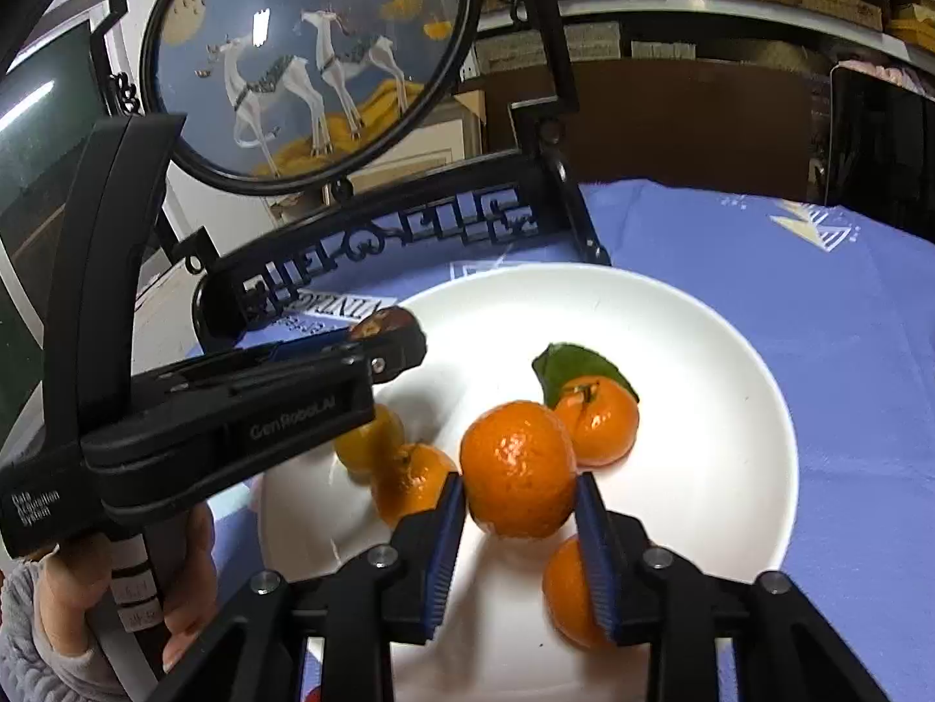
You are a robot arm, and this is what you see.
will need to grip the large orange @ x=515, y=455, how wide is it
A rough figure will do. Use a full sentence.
The span of the large orange @ x=515, y=455 from edge to edge is 3cm.
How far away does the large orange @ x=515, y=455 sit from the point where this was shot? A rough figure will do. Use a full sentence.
The estimated depth of the large orange @ x=515, y=455 from the camera is 11cm.
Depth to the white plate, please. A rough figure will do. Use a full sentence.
The white plate is at a depth of 16cm.
